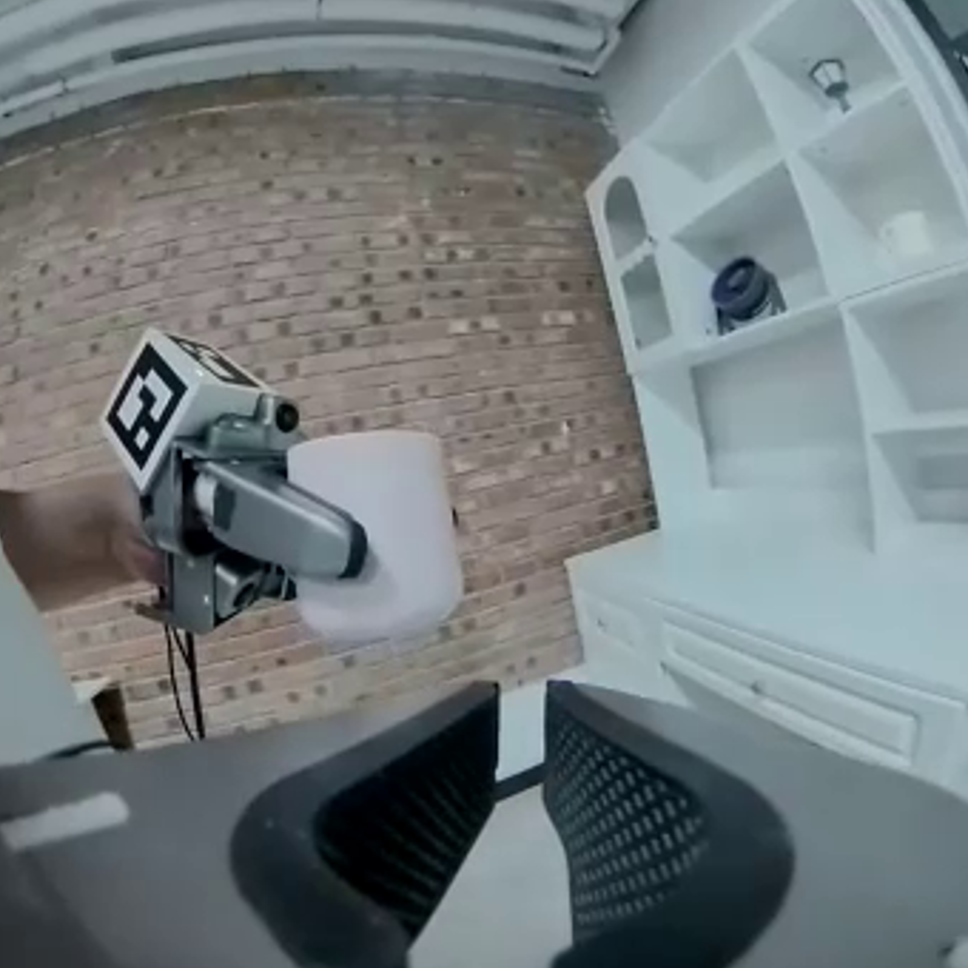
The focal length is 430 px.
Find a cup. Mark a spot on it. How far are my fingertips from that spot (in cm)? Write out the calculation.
Where the fingertips would meet: pixel (500, 680), depth ≈ 10.7 cm
Cup: pixel (382, 539), depth ≈ 16.4 cm
Ahead = object depth - fingertip depth = 16.4 - 10.7 = 5.7 cm
Right of the fingertips ≈ -5.0 cm
Down from the fingertips ≈ -2.9 cm
Total distance = √(ahead² + right² + down²) = √(5.7² + (-5.0)² + (-2.9)²) = 8.1 cm
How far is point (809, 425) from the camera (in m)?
1.086
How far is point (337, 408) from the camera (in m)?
1.122
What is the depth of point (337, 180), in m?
1.111
